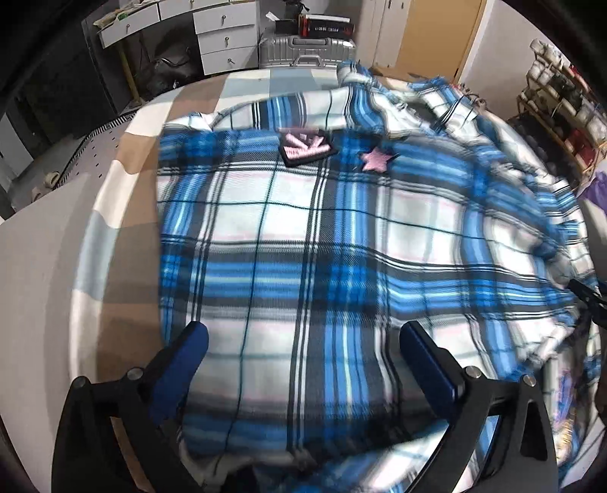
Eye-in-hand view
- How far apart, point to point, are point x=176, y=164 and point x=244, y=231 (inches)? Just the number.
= 3.4
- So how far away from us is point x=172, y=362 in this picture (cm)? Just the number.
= 7.1
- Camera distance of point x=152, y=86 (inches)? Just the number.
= 33.0
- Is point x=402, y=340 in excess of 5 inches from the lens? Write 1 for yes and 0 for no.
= 0
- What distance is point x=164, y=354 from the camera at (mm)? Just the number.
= 74
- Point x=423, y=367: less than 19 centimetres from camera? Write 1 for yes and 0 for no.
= 1
